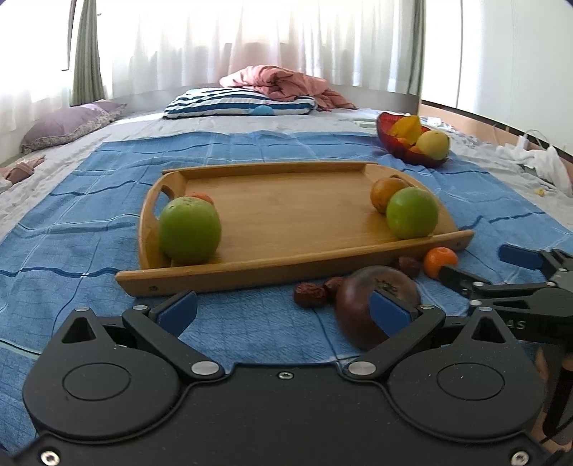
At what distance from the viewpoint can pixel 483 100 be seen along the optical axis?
103.8 cm

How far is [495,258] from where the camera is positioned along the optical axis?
0.251 m

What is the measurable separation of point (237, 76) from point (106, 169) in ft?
3.279

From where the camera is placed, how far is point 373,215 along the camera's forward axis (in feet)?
1.077

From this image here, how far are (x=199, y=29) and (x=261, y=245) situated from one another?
5.494 ft

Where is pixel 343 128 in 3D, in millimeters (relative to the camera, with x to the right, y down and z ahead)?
(208, -353, 913)

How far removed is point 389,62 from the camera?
158.1 centimetres

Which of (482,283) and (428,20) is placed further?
(428,20)

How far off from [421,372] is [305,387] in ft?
0.097

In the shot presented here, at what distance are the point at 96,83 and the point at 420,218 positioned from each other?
5.956 feet

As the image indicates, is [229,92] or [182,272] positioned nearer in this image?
[182,272]

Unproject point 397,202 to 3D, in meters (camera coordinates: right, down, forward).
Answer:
(0.117, -0.025, 0.263)

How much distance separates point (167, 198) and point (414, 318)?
333mm

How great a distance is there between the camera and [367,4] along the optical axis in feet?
4.330

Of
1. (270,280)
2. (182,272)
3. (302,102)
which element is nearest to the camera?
(182,272)

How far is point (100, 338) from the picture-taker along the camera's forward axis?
0.204 ft

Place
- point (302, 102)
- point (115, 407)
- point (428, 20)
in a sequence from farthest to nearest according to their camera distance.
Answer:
1. point (428, 20)
2. point (302, 102)
3. point (115, 407)

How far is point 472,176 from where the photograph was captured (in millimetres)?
534

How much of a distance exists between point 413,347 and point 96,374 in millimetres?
89

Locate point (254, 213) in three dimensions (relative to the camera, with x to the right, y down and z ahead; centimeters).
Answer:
(-3.8, -1.5, 31.9)

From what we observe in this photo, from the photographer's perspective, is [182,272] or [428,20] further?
[428,20]

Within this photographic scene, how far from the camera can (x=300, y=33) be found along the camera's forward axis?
1416mm

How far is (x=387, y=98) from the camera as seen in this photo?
5.648 ft
